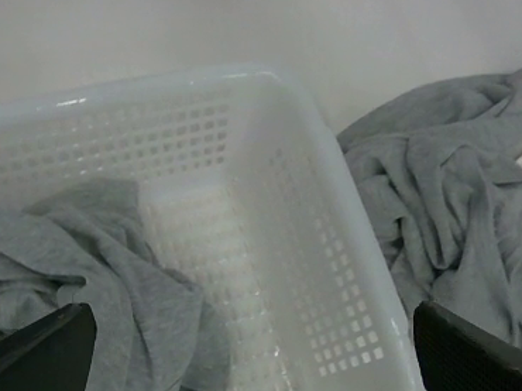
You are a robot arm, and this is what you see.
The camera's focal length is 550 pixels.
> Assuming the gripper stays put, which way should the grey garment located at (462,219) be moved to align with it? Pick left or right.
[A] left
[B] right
[A]
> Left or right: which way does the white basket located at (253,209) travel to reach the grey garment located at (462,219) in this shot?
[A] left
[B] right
[B]
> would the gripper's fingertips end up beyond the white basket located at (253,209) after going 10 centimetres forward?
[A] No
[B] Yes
[A]
